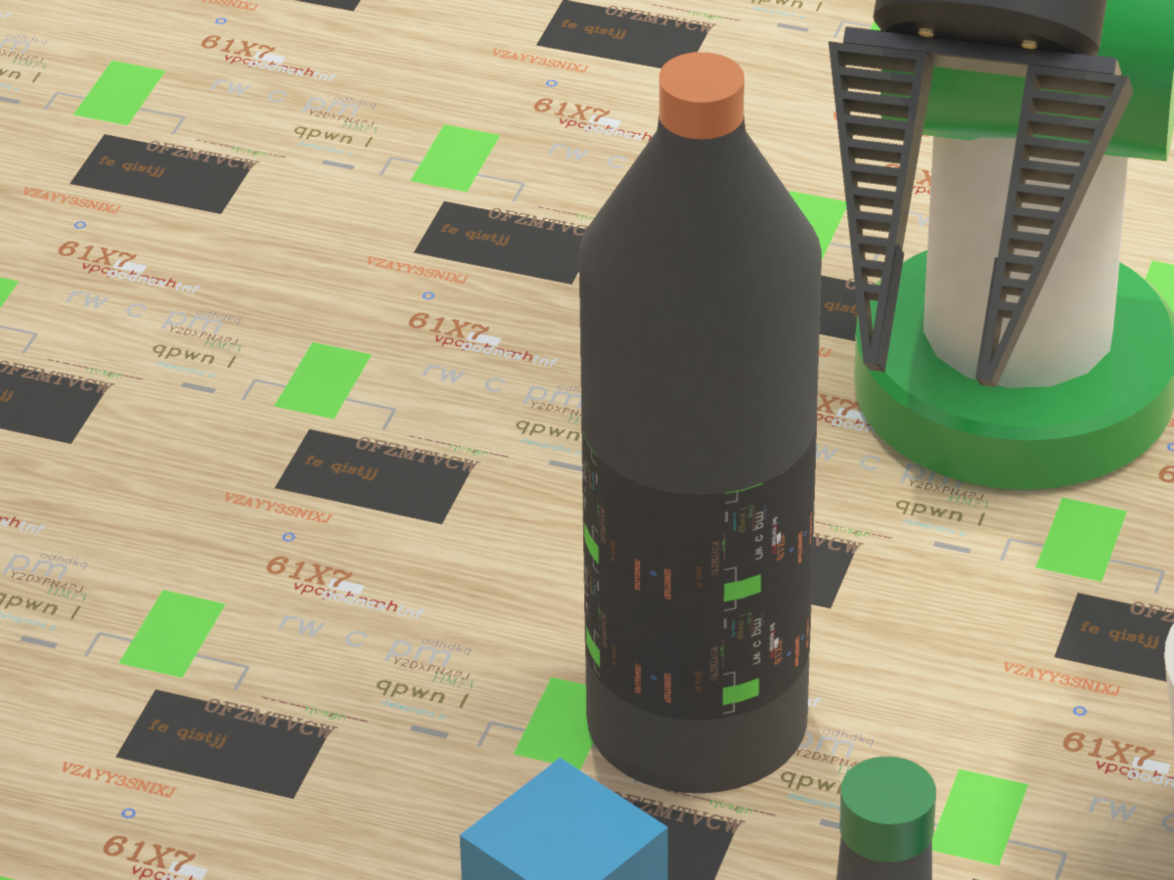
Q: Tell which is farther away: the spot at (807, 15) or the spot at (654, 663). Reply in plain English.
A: The spot at (807, 15), by depth.
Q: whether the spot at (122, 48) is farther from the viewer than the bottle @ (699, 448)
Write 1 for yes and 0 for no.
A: 1
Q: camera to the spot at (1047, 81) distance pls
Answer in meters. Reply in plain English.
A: I'd estimate 1.40 metres.
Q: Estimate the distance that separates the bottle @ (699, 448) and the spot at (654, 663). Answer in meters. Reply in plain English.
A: Roughly 0.11 metres.
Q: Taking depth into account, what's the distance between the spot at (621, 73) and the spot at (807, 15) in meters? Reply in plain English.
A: Looks like 0.10 metres.
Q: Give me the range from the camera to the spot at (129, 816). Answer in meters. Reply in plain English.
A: It's roughly 1.66 metres from the lens.
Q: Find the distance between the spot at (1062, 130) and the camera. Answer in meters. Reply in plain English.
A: Looks like 1.40 metres.
